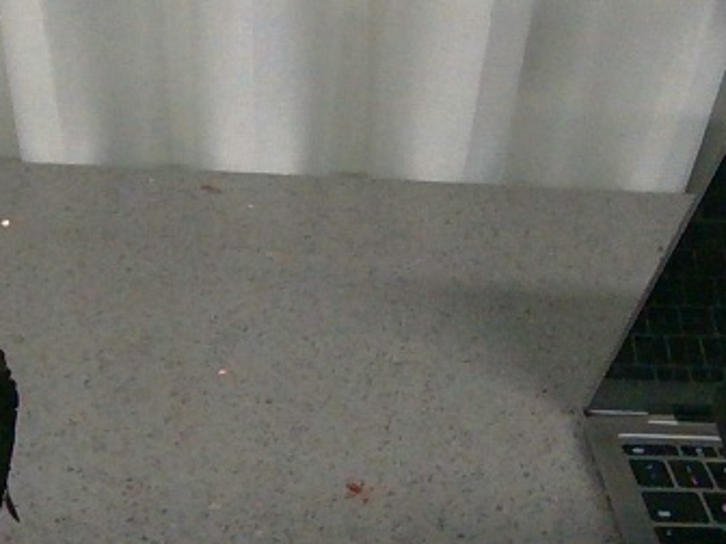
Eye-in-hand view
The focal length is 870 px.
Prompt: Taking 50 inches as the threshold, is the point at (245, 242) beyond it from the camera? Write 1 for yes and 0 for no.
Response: 0

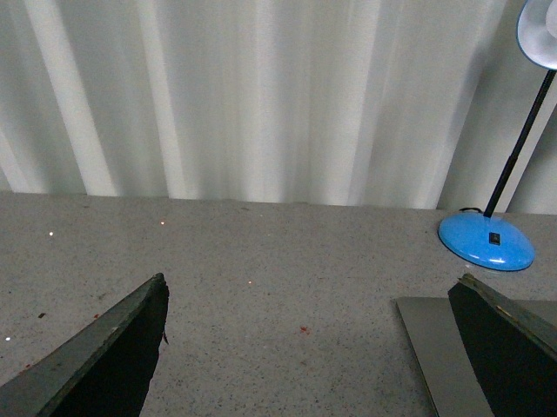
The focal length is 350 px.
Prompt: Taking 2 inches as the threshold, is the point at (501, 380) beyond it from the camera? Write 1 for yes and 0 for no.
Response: 1

